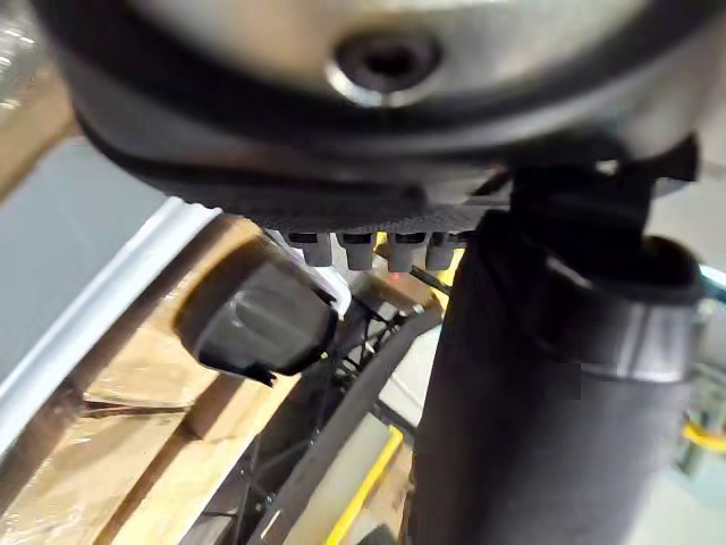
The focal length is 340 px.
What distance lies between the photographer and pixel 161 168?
2.10 inches

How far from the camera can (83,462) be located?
353mm

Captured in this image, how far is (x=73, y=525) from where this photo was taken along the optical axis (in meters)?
0.400

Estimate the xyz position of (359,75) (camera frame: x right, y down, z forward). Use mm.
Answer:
(-2, -27, 43)

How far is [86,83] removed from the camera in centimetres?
4.3

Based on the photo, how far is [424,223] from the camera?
8.2 cm

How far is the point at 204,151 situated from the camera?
0.049m

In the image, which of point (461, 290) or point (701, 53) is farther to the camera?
point (461, 290)

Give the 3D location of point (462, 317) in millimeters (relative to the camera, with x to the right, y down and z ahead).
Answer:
(15, 5, 62)

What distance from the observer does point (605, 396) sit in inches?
1.84

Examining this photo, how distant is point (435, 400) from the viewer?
0.070 m

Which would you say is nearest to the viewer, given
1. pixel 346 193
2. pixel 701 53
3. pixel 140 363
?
pixel 701 53

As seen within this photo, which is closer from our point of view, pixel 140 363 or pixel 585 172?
pixel 585 172

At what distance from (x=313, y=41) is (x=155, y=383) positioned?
1.425 feet

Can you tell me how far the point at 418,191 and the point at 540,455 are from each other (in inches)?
1.83

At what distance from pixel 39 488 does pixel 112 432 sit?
8.4cm

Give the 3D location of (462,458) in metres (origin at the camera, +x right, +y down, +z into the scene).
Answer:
(0.015, 0.030, 0.062)

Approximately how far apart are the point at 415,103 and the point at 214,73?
0.082 feet

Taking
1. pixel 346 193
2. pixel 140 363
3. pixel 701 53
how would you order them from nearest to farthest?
1. pixel 701 53
2. pixel 346 193
3. pixel 140 363

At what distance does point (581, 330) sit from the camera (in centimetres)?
4.6

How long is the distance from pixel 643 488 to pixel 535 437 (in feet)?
0.061

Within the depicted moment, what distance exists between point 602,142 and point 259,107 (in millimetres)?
48

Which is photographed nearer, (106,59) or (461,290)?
(106,59)
